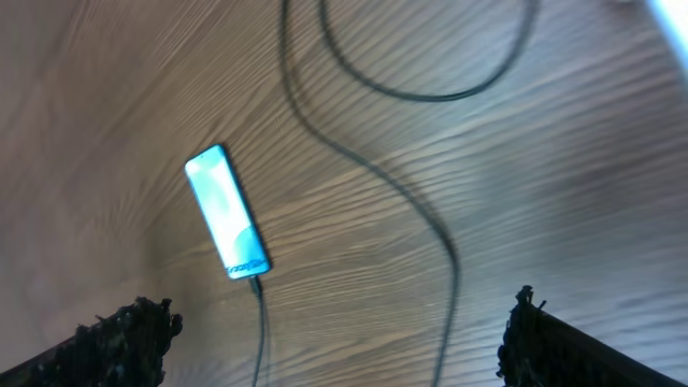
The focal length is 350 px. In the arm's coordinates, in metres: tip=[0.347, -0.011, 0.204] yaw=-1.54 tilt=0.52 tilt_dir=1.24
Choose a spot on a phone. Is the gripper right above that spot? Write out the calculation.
Phone: at (226, 210)
Going straight down, the gripper lands at: (467, 177)
Error right in the picture ≈ -0.265 m
Error up in the picture ≈ -0.067 m
Picture right, in the arm's axes = (cos(yaw), sin(yaw)) = (cos(-1.54), sin(-1.54)) = (0.031, -1.000)
Picture up, in the arm's axes = (-sin(yaw), cos(yaw)) = (1.000, 0.031)
Move = error right · picture right + error up · picture up = -0.265 · (0.031, -1.000) + (-0.067) · (1.000, 0.031) = (-0.075, 0.263) m
New position = tip + move = (0.347, -0.011) + (-0.075, 0.263) = (0.272, 0.252) m
Distance to move = √((-0.075)² + 0.263²) = 0.273 m
Lined up (within 0.02 m)? 0.273 ≥ 0.02, so no
